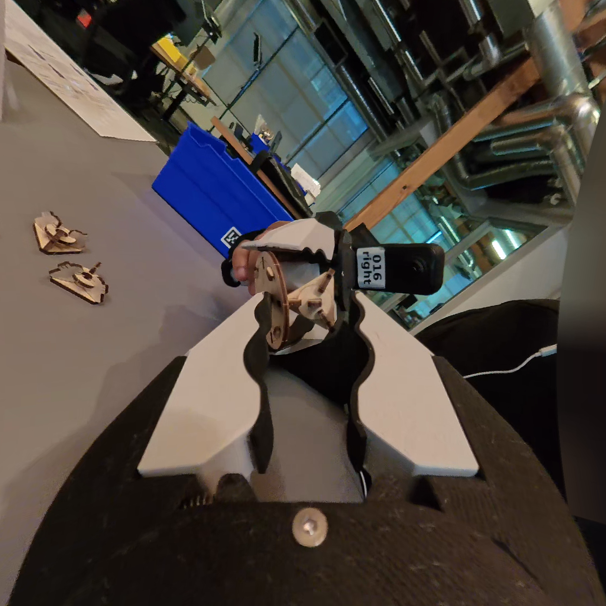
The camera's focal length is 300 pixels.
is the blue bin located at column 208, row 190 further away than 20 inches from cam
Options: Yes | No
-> No
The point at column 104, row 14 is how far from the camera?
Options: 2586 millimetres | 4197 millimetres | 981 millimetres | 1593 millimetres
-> 1593 millimetres
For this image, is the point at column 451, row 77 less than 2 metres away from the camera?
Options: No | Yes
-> No
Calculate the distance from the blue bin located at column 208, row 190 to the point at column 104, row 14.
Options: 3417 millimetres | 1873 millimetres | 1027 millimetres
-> 1873 millimetres
